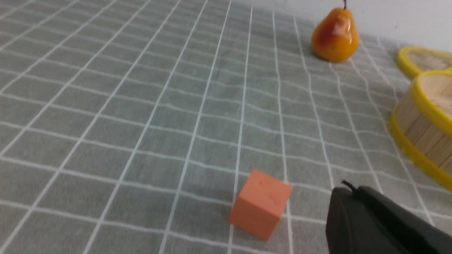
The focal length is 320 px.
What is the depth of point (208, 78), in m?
0.44
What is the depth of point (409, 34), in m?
0.76
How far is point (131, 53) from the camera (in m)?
0.44
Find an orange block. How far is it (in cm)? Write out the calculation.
Location: (261, 205)
Opposite edges: (247, 231), (274, 177)
Apparent size = √((274 − 247)² + (231 − 177)²) = 60 px
True size ≈ 4.9 cm
Depth = focal length × true size ÷ apparent size = 320 × 4.9 ÷ 60 = 26.1 cm
